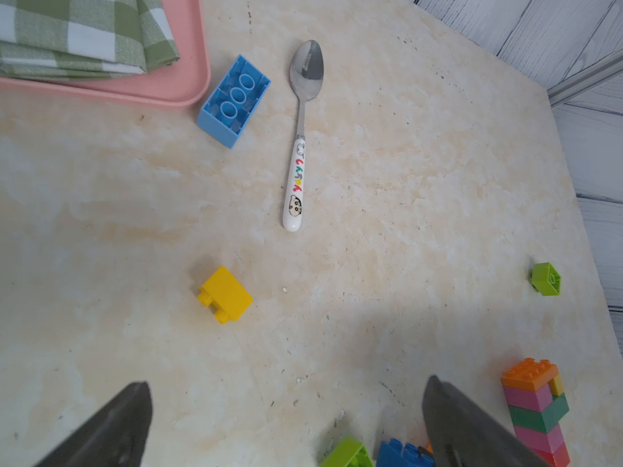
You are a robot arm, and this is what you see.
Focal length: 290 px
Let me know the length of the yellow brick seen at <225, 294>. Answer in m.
roughly 0.031 metres

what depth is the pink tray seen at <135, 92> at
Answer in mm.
roughly 207 millimetres

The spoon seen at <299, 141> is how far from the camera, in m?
roughly 0.265 metres

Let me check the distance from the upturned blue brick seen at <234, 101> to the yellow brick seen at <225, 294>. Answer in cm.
roughly 13.5 centimetres

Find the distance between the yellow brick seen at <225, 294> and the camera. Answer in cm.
roughly 19.5 centimetres

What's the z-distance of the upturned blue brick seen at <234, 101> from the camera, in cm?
roughly 22.1 centimetres

